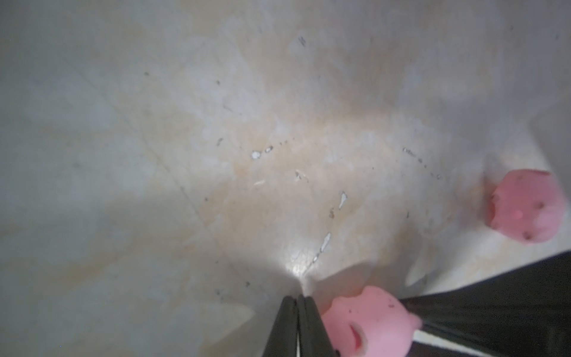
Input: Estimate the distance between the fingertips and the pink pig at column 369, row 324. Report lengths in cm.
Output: 4 cm
